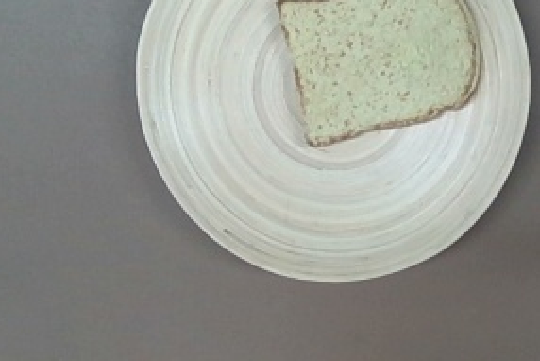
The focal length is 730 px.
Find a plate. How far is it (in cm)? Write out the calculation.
Pixel: (363, 208)
Endpoints: (136, 83), (529, 83)
Size in the image = 529 − 136 = 393 px
True size ≈ 30.4 cm
Depth = focal length × true size ÷ size in the image = 730 × 30.4 ÷ 393 = 56.5 cm
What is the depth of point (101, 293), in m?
0.636
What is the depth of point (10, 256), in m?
0.629
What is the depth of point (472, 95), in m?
0.570
